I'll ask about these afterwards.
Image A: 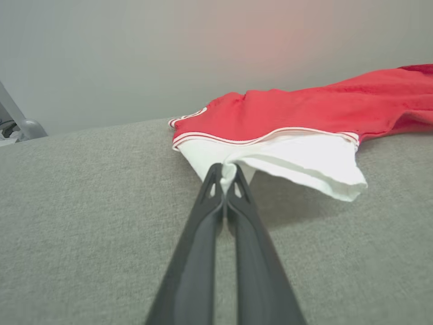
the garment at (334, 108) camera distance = 25 cm.
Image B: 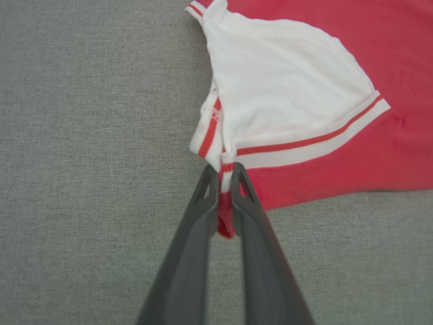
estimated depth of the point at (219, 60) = 15 cm.
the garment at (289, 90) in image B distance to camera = 16 cm.
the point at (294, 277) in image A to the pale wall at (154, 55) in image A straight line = 46 cm.
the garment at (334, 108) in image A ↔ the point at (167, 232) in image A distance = 23 cm.
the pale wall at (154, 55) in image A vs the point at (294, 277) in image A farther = The pale wall at (154, 55) in image A.
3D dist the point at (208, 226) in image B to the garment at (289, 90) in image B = 12 cm.
